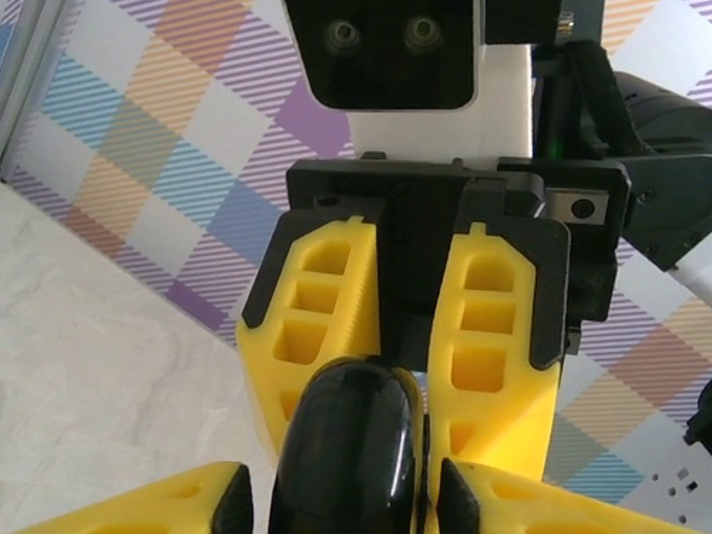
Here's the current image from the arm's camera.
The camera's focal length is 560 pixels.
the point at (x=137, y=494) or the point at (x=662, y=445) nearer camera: the point at (x=137, y=494)
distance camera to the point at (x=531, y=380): 0.107 meters
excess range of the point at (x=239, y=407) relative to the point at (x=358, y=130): 0.470 meters
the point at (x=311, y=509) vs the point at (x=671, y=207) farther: the point at (x=671, y=207)
